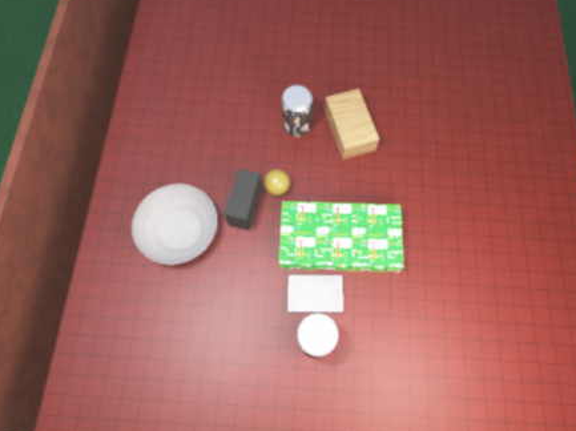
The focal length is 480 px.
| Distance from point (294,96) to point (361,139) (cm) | 17.5 |
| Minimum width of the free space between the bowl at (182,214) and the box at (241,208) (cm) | 1.9 |
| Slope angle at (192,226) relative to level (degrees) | 1 |
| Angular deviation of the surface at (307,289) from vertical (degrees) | 90 |
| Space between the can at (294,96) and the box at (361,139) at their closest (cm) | 4.2 |
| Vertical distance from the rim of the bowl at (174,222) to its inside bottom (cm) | 4.5 |
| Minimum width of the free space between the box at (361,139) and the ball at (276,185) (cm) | 13.8 |
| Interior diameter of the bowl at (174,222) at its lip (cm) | 17.1 |
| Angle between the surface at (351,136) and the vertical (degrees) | 90 |
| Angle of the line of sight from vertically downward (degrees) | 19 |
